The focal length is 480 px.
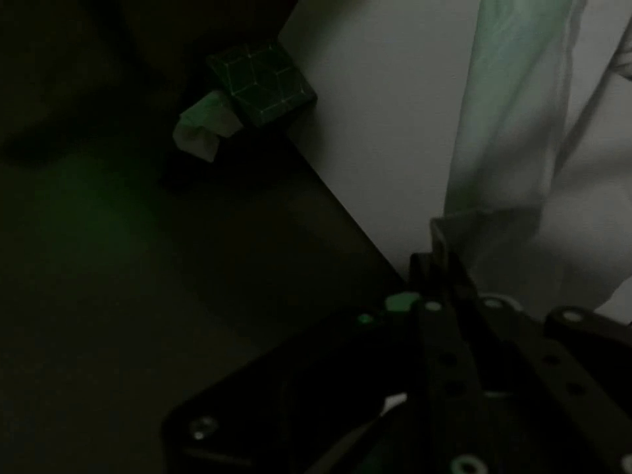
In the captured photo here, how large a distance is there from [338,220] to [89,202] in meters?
0.37

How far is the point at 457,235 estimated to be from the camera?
166 millimetres

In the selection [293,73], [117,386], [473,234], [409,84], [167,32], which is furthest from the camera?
[167,32]

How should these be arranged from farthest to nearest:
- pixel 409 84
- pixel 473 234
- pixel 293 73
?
pixel 293 73
pixel 409 84
pixel 473 234

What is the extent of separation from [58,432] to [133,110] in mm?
423

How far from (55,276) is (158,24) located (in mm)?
431

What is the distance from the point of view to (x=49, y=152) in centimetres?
62.4

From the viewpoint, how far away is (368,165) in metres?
0.73

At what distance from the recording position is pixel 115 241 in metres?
0.62

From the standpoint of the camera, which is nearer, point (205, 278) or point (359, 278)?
point (205, 278)

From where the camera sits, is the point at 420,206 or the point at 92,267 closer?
the point at 92,267

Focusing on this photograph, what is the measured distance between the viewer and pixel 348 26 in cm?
62.5

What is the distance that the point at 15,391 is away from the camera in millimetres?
519

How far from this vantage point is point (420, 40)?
57.4 cm

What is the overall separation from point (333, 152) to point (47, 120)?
1.276ft

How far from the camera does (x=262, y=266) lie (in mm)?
707

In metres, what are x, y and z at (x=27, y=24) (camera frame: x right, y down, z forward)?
(-0.385, -0.286, 0.674)

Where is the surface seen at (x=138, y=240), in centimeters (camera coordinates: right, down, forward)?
(-22.7, 0.5, 63.5)

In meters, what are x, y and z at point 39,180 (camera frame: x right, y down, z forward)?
(-0.332, -0.068, 0.605)

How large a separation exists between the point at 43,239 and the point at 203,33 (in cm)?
42.6

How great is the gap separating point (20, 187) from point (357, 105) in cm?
43.6

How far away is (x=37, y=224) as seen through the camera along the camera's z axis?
0.59m

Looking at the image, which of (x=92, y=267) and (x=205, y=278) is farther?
(x=205, y=278)
